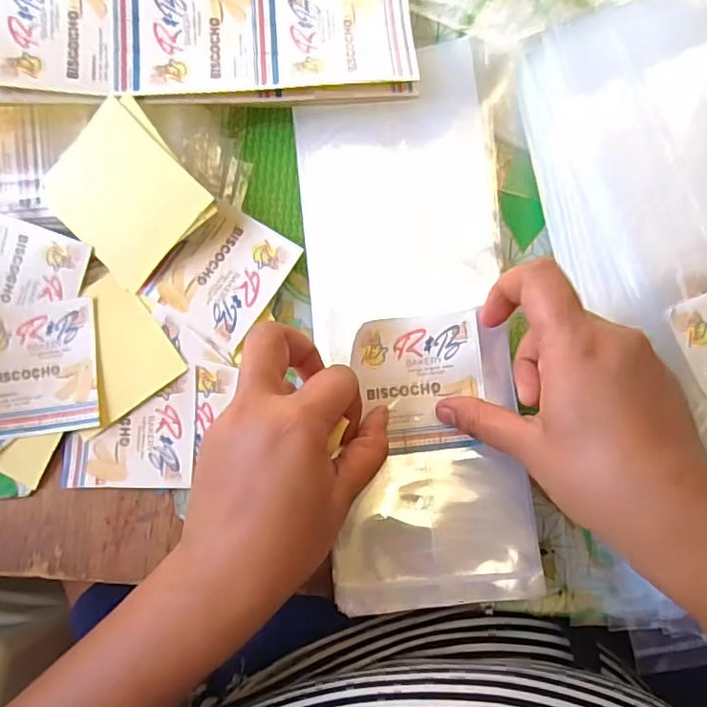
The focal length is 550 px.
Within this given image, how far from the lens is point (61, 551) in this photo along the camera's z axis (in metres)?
0.292

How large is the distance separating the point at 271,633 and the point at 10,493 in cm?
16.8

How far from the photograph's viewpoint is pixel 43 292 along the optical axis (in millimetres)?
319

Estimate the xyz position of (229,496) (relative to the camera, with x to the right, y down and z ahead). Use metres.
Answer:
(-0.053, 0.063, 0.229)

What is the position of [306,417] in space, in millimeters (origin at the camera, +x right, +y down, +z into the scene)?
(-20, 29, 231)

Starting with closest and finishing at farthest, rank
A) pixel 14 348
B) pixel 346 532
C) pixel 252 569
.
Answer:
pixel 252 569 < pixel 346 532 < pixel 14 348

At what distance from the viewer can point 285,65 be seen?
0.319 m

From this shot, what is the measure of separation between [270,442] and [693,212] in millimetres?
248

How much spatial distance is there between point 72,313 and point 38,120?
0.111m

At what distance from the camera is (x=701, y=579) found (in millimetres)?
201

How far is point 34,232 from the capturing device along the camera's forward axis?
32.2 centimetres

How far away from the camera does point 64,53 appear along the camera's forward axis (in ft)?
1.014

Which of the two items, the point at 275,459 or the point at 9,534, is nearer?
the point at 275,459

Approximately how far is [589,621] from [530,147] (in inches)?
10.42

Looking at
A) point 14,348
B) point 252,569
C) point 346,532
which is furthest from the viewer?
point 14,348

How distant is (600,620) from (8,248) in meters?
0.389

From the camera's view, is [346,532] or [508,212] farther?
[508,212]

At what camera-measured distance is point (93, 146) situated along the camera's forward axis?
0.308 meters

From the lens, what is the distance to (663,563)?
0.678 feet

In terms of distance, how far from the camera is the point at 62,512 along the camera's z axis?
11.69 inches

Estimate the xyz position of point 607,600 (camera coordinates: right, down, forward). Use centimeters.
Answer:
(13.9, 13.7, 28.8)

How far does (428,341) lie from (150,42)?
0.217 m
